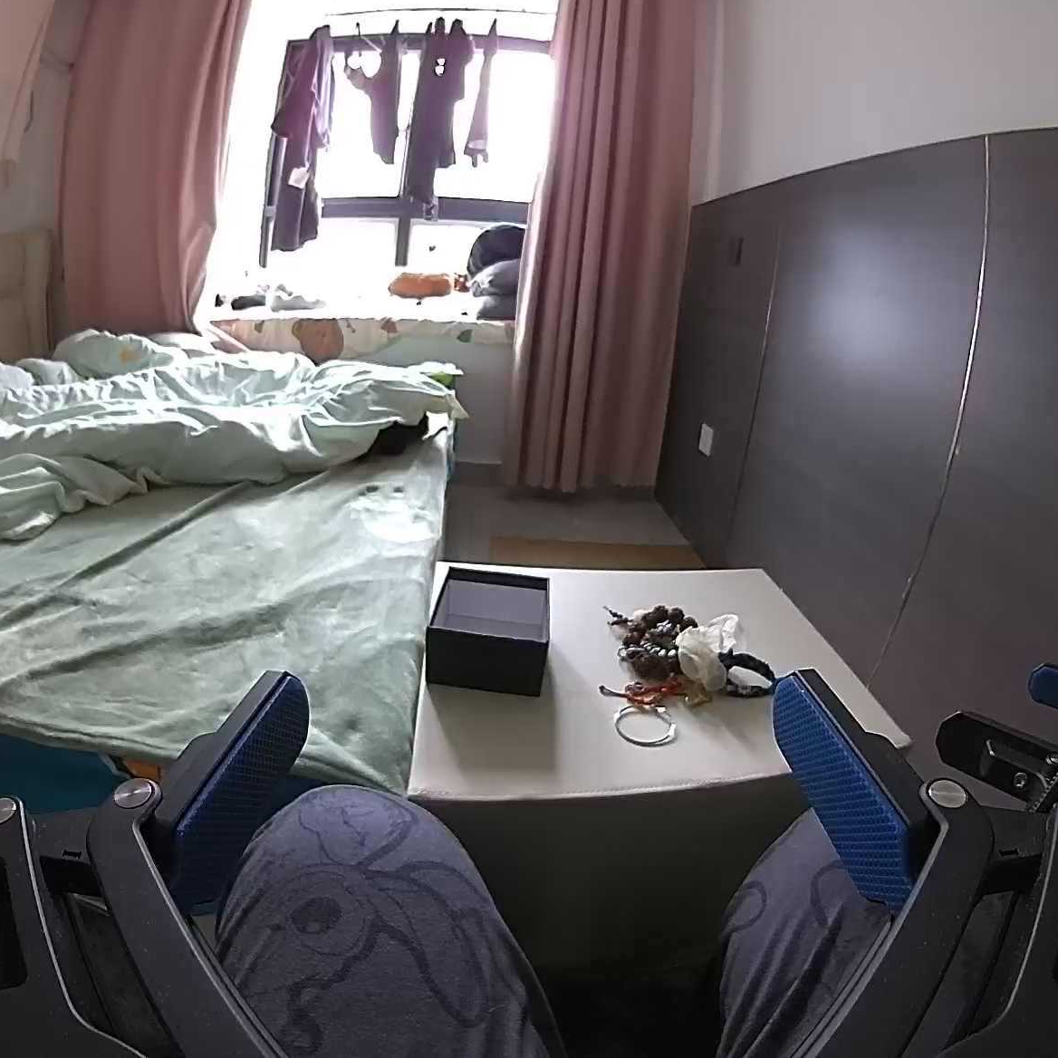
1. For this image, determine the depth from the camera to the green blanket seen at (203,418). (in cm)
87.0 cm
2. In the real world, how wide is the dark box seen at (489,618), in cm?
10.4 cm
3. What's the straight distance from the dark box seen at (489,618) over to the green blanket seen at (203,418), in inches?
28.6 in
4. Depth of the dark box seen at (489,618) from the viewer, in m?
0.486 m
